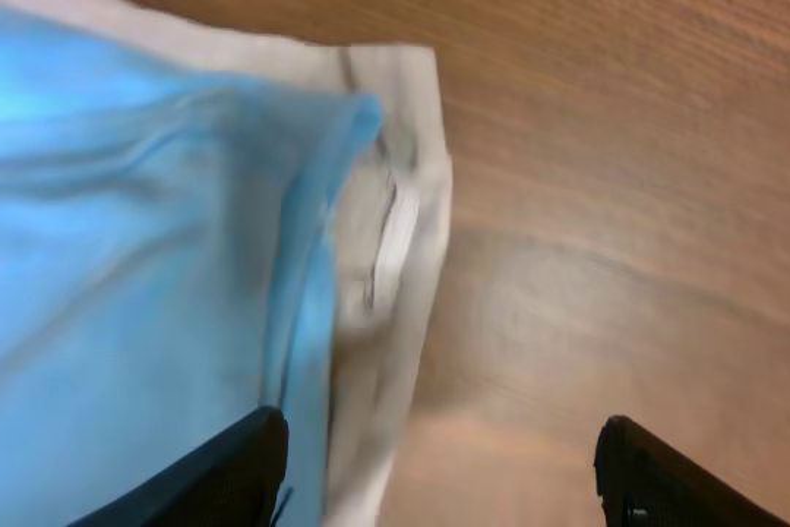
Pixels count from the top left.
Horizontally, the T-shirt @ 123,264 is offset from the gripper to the left.
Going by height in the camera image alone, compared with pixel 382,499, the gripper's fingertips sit higher.
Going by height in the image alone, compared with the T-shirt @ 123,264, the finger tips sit lower.
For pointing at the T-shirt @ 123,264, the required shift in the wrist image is up.
